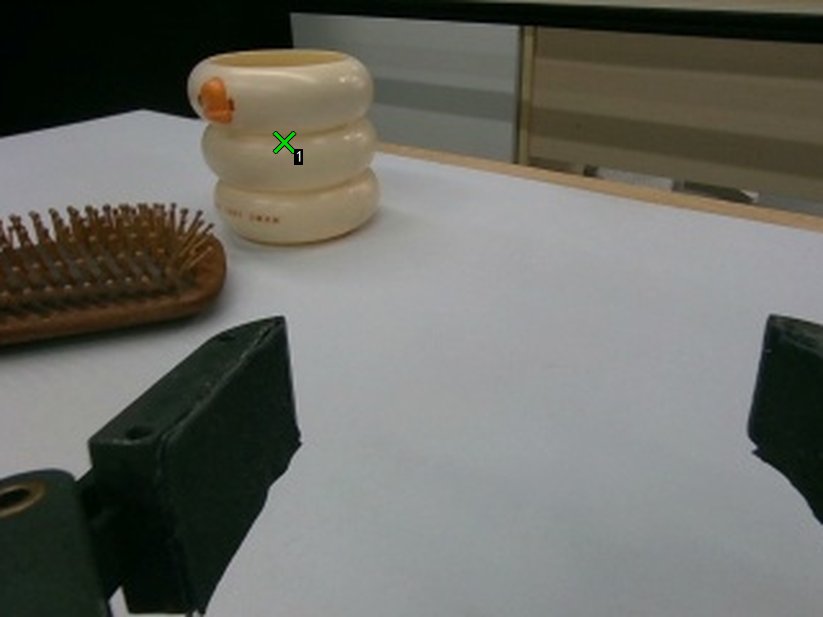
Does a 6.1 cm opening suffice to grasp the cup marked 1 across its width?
No
